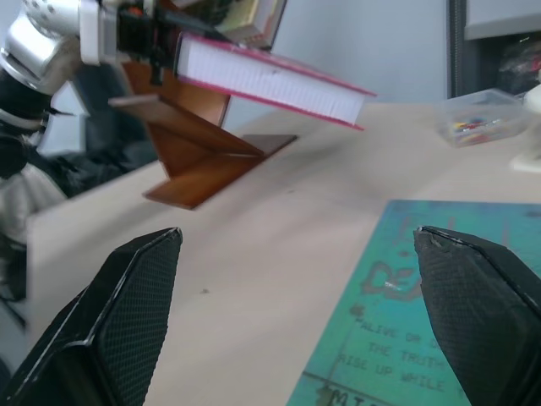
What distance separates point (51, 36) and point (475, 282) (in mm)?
419

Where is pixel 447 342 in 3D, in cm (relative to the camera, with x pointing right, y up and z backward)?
(4.3, -3.4, -7.9)

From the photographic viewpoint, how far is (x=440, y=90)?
0.798 meters

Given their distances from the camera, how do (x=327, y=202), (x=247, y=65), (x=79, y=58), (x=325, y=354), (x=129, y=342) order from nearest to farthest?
(x=129, y=342) < (x=325, y=354) < (x=247, y=65) < (x=79, y=58) < (x=327, y=202)

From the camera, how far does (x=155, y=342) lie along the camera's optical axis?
0.256 feet

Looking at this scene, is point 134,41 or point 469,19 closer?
point 134,41

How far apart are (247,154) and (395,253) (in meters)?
0.424

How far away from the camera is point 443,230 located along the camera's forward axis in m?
0.088

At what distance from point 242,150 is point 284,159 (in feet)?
0.297

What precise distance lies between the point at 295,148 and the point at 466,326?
0.586 metres

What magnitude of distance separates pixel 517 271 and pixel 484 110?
548 millimetres

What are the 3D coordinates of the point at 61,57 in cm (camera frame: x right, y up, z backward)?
(-21.8, 15.4, -34.8)

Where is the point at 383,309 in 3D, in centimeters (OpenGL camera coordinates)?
(8.3, -7.7, -23.8)

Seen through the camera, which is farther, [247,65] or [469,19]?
[469,19]

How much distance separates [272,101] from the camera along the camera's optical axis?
1.014 feet

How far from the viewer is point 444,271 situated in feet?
0.270

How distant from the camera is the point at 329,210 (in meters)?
0.422

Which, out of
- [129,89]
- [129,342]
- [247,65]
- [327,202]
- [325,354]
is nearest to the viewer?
[129,342]

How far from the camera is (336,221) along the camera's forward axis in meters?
0.396

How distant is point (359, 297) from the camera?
25.4 centimetres

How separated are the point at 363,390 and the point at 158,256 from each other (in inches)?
6.59

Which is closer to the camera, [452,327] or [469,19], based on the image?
[452,327]

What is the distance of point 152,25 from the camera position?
1.015 ft
